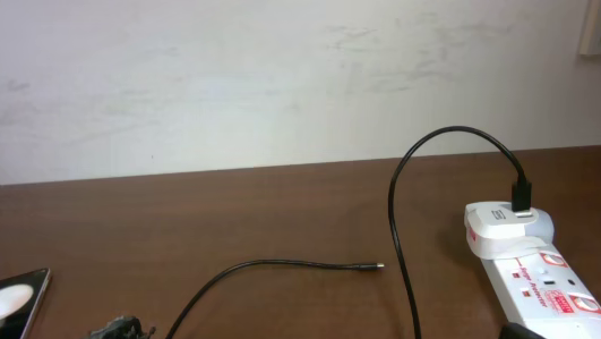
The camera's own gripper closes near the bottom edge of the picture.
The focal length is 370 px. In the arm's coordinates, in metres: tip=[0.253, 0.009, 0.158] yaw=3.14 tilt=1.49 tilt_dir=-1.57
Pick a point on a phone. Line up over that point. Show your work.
Phone: pixel (5, 302)
Where the gripper would land: below the picture
Gap right in the picture ≈ -0.351 m
Gap up in the picture ≈ 0.213 m
Picture right, in the arm's axes = (cos(yaw), sin(yaw)) = (cos(3.14), sin(3.14)) = (-1.000, 0.002)
Picture up, in the arm's axes = (-sin(yaw), cos(yaw)) = (-0.002, -1.000)
Move = gap right × picture right + gap up × picture up = -0.351 × (-1.000, 0.002) + 0.213 × (-0.002, -1.000) = (0.351, -0.214) m
New position = tip + move = (0.253, 0.009) + (0.351, -0.214) = (0.604, -0.205) m
Length of the move = √(0.351² + (-0.214)²) = 0.411 m
Lined up before the move (within 0.02 m)? 0.411 ≥ 0.02, so no
